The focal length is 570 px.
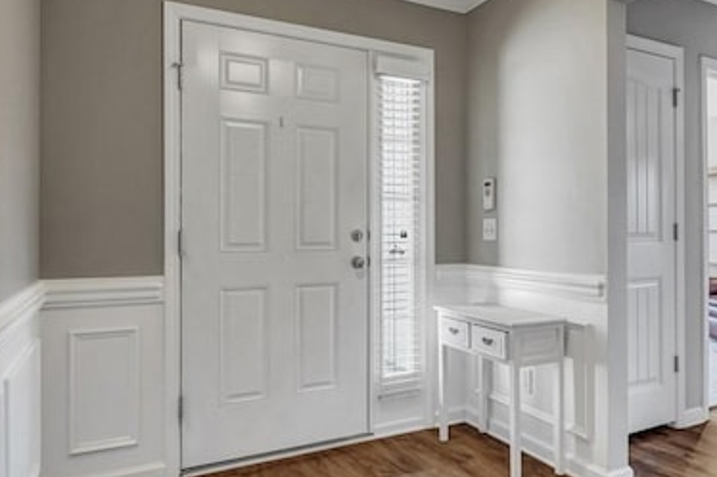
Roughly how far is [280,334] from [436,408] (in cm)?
100

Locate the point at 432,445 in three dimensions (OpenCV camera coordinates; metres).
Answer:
(0.40, 1.08, 2.96)

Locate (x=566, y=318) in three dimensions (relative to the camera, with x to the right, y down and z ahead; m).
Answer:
(0.97, 0.37, 2.54)

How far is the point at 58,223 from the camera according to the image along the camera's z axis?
2516 mm

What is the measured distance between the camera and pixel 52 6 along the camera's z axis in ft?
8.19

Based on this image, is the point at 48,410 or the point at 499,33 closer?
the point at 48,410

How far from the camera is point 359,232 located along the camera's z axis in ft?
9.93

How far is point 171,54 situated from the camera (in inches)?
105

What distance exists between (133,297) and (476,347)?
1.54 m

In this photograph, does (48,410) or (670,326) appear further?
(670,326)

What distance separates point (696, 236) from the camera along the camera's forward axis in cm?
305

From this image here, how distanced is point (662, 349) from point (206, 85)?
2734 millimetres

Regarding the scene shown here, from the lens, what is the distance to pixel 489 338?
2.55m

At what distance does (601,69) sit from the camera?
232 cm

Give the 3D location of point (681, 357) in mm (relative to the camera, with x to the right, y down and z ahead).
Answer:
(1825, 671, 3006)

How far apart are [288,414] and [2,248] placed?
5.22ft

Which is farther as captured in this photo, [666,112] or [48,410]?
[666,112]

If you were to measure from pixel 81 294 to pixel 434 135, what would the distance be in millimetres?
1884

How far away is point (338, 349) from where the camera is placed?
2.99 metres

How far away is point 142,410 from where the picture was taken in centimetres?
265

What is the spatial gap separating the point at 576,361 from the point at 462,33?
77.9 inches
